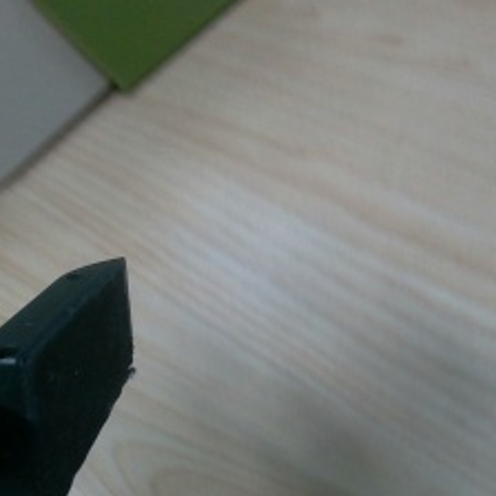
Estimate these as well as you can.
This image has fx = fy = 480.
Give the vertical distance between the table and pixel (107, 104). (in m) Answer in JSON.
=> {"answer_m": 0.000}
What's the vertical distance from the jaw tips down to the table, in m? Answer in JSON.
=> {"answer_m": 0.047}
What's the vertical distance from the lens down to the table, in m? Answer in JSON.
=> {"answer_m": 0.146}
